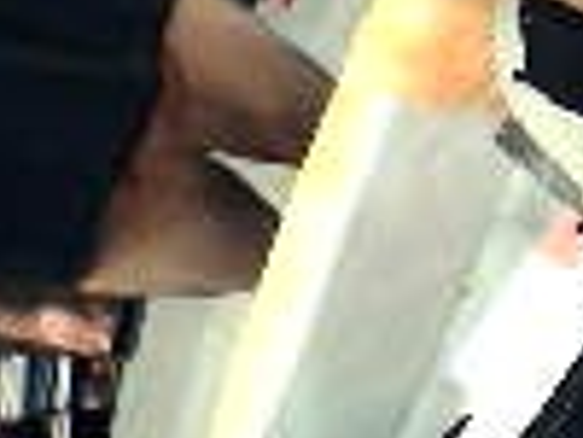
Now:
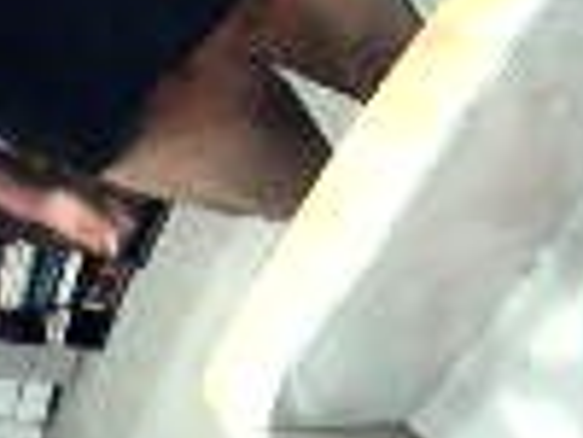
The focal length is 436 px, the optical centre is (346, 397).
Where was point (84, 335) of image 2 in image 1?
[88, 433]
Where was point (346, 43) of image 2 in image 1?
[268, 119]
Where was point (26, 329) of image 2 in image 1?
[31, 437]
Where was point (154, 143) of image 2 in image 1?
[120, 248]
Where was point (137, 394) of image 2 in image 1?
out of view
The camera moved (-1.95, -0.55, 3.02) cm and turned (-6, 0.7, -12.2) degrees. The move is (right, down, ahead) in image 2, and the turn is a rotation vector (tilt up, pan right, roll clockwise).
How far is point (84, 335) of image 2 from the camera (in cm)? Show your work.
In image 1: (88, 433)
Lens distortion: too large to triangulate
Depth: about 232.3 cm
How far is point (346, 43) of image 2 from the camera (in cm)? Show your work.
In image 1: (268, 119)
Lens distortion: too large to triangulate
Depth: about 38.4 cm
